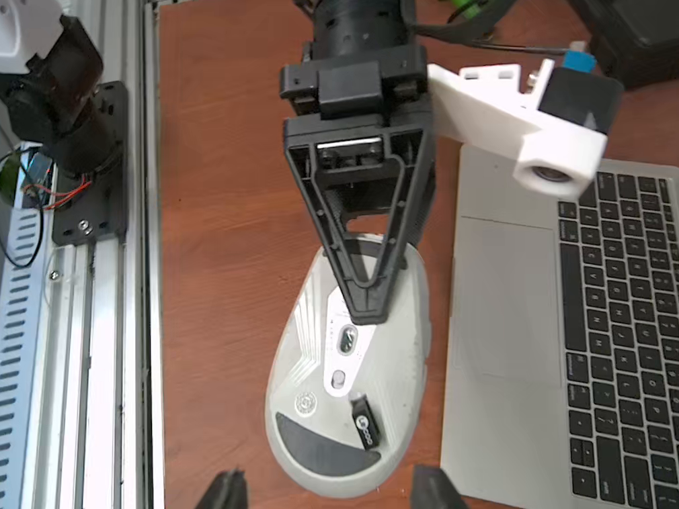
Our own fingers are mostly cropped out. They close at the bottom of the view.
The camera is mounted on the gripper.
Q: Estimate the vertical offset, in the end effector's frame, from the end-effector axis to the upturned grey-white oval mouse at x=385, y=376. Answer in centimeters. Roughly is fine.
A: 4 cm down
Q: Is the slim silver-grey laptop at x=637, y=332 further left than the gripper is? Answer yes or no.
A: No
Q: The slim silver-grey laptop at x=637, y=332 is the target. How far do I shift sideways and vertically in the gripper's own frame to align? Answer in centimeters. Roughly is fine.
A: 25 cm right, then 14 cm down
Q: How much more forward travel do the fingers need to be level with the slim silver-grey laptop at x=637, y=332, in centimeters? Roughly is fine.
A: Approximately 24 cm
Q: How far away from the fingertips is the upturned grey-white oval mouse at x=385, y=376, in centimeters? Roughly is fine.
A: Approximately 9 cm
